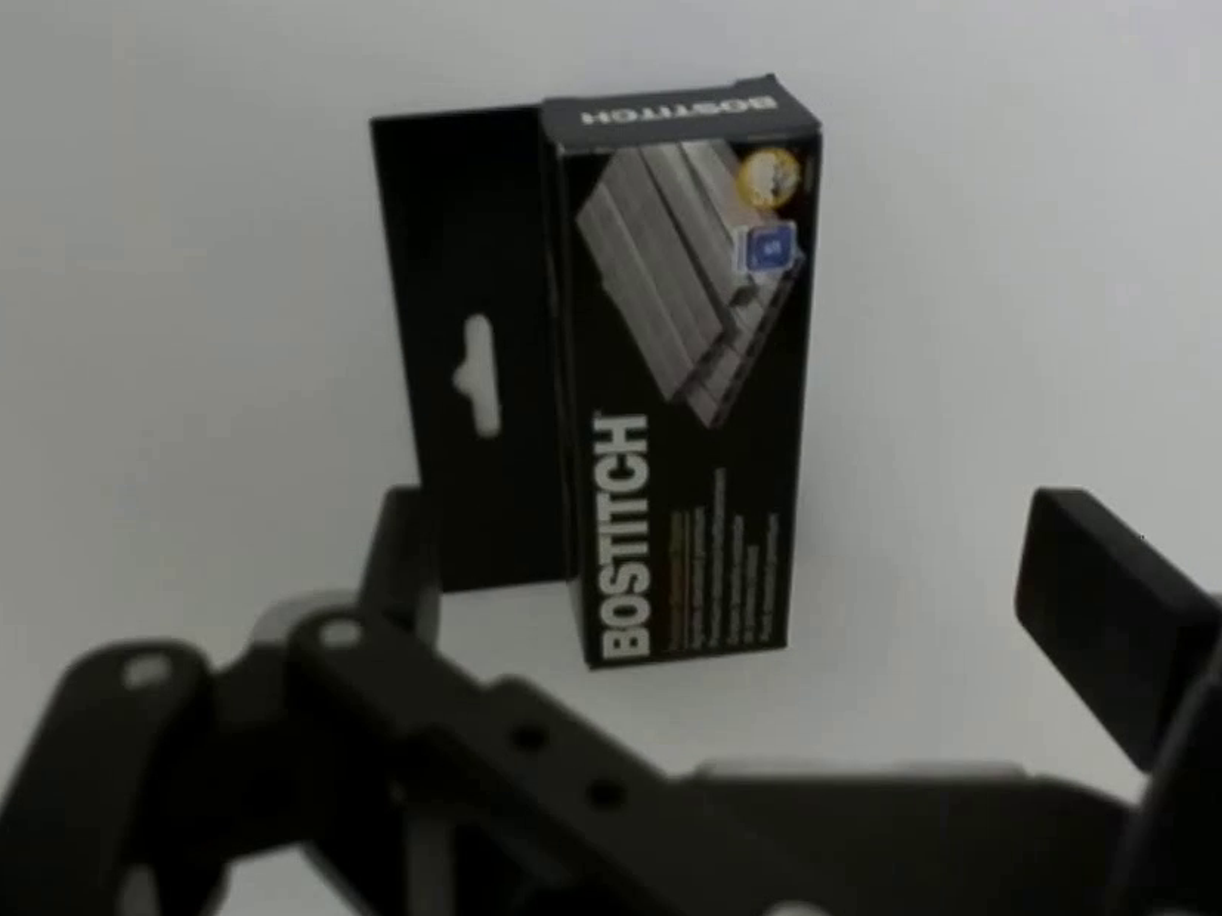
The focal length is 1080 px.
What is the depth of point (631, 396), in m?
0.19
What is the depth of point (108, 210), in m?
0.20
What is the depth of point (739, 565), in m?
0.21
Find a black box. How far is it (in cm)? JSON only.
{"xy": [596, 219], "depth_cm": 17.1}
